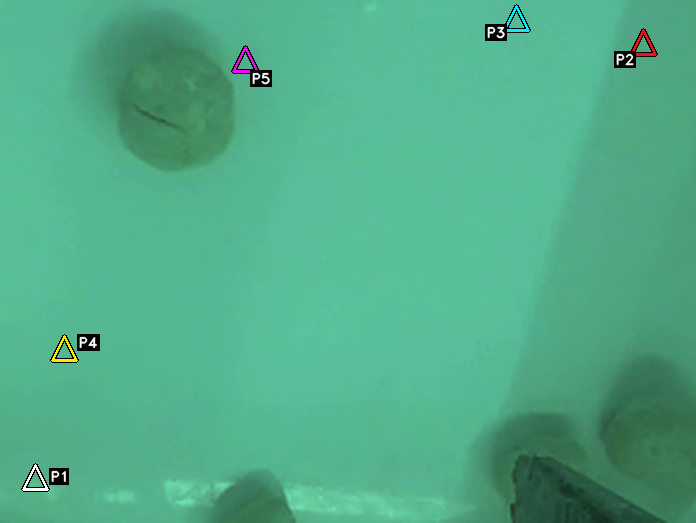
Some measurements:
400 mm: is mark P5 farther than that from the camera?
No.
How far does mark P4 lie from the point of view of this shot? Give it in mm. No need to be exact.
290 mm.
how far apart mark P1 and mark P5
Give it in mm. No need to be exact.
148 mm.
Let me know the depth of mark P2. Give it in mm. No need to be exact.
313 mm.
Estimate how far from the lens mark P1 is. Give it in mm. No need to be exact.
298 mm.
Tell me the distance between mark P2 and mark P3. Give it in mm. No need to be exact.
43 mm.
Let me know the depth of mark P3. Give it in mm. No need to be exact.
300 mm.
